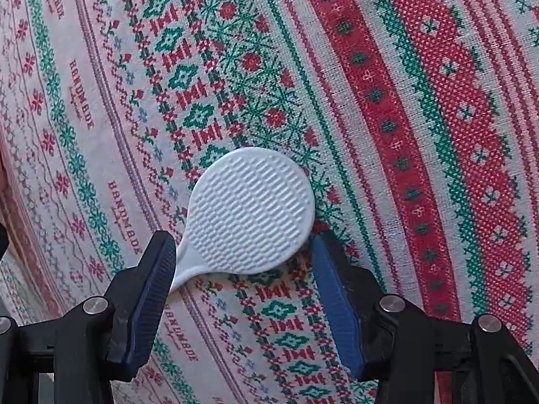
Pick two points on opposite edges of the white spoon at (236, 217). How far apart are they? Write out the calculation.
Real size ≈ 4.8 cm
Opposite edges: (223, 156), (248, 273)
Size in the image = √((248 − 223)² + (273 − 156)²) = 120 px
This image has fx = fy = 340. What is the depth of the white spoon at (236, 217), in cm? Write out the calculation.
Depth = focal length × real size ÷ size in the image = 340 × 4.8 ÷ 120 = 13.6 cm
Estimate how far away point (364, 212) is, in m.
0.115
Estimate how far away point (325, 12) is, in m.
0.107
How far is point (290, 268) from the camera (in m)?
0.134
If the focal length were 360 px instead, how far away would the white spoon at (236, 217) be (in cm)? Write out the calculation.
Depth = focal length × real size ÷ size in the image = 360 × 4.8 ÷ 120 = 14.4 cm
